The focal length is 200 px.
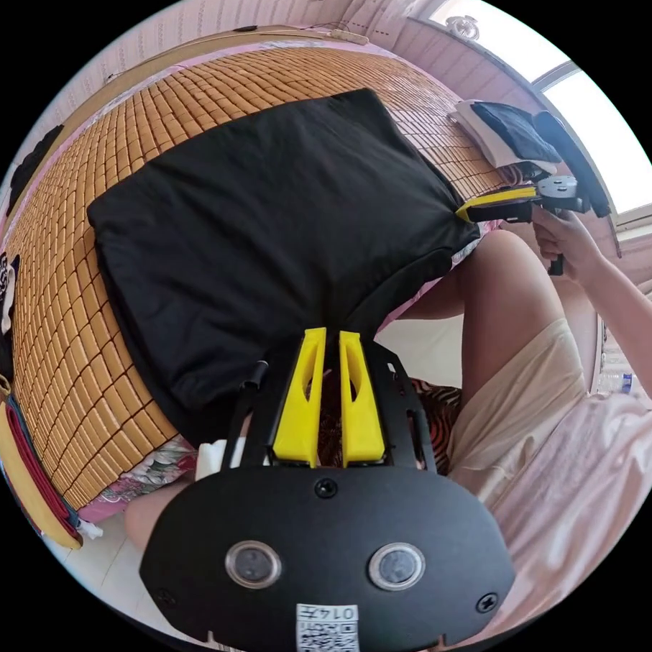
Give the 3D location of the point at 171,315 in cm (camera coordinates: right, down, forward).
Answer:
(-16.5, -1.1, 17.9)

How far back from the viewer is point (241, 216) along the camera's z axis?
0.21 meters

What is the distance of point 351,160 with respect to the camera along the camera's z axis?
24.8 centimetres

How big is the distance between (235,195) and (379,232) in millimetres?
190

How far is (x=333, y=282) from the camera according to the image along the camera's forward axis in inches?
8.91

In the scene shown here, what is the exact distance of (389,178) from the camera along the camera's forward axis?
0.26 m

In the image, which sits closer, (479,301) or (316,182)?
(316,182)

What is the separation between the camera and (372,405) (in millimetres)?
75

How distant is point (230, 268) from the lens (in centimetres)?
20.2

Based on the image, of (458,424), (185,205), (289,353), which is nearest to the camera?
(289,353)

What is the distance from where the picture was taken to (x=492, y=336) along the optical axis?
11.82 inches

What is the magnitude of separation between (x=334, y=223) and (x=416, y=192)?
0.17m

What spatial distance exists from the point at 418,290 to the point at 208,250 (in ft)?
0.92

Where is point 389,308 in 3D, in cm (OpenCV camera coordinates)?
(8.0, -2.2, 24.8)

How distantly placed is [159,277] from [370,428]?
0.25m

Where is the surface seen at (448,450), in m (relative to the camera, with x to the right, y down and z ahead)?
(0.211, 0.215, 0.268)

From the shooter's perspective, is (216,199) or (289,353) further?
(216,199)

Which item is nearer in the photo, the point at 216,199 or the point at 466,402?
the point at 216,199

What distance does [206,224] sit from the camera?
198 millimetres

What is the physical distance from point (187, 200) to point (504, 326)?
537 millimetres

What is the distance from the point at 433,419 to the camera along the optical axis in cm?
30.9

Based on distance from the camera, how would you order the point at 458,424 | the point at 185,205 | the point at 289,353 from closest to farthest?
the point at 289,353
the point at 185,205
the point at 458,424

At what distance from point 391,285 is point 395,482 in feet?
0.73
